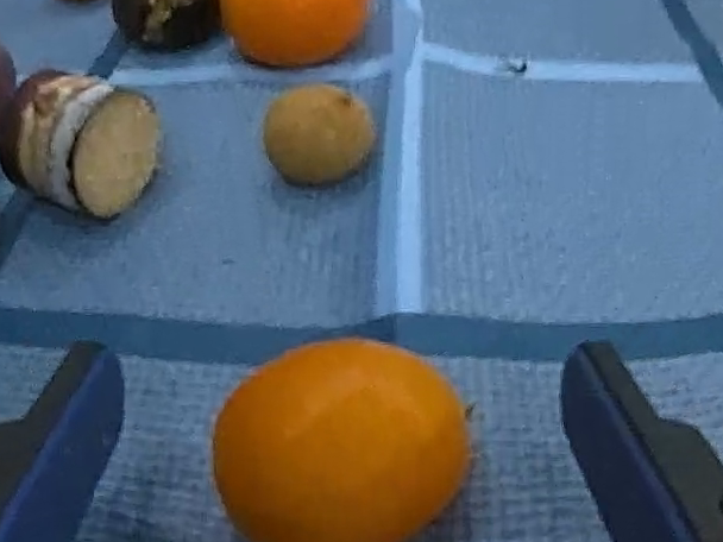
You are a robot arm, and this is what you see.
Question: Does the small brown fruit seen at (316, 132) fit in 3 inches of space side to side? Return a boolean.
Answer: True

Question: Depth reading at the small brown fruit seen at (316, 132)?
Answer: 6.9 inches

